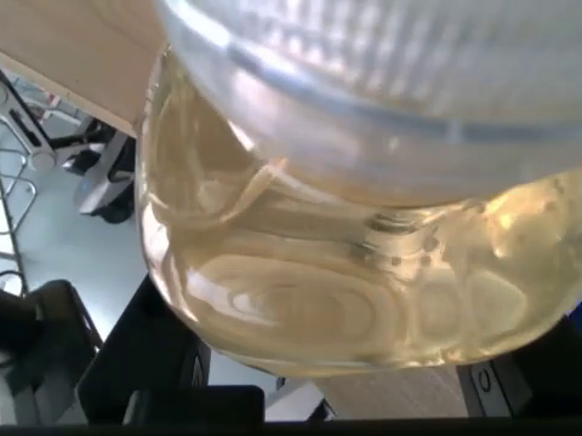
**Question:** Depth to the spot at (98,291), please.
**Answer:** 1.898 m.

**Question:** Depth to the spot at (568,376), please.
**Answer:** 0.069 m.

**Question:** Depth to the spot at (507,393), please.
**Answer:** 0.073 m.

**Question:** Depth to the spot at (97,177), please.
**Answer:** 1.781 m.

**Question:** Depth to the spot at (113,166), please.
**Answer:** 1.754 m.

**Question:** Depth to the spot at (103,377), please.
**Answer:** 0.070 m.

